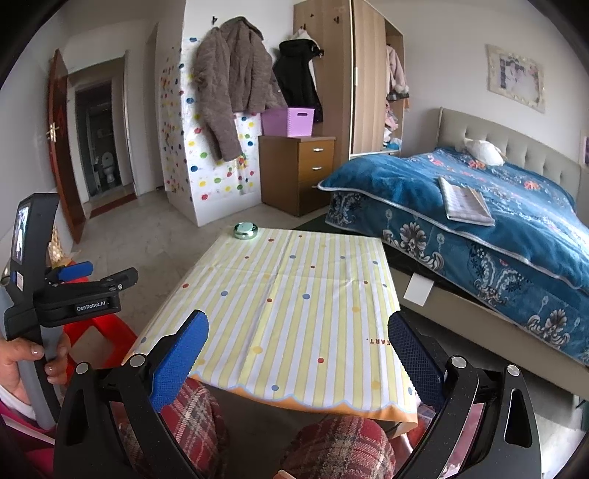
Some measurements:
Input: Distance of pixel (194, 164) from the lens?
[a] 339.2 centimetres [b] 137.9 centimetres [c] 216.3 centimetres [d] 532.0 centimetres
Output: b
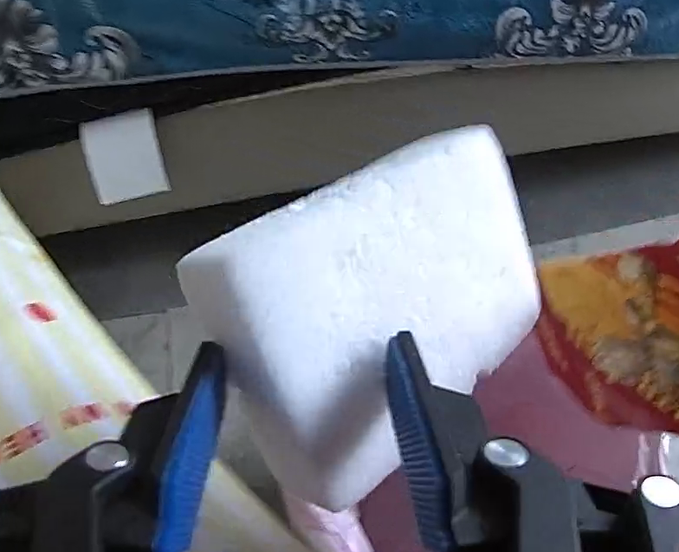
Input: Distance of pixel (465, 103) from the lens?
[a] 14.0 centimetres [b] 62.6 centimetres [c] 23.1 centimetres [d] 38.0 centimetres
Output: b
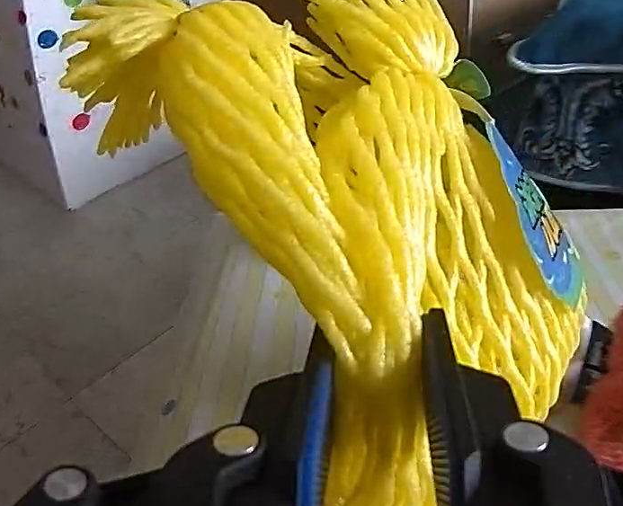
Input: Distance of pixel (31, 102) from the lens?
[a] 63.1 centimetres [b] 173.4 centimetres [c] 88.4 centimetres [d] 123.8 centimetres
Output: d
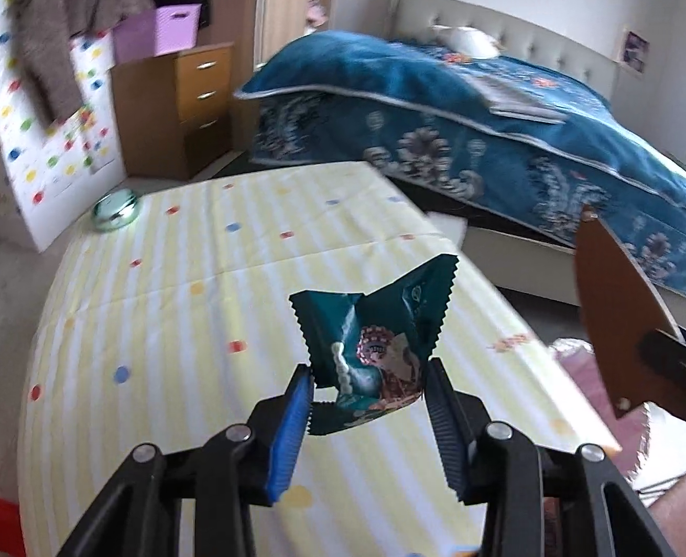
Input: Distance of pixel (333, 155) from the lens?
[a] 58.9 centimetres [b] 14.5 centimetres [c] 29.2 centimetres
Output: a
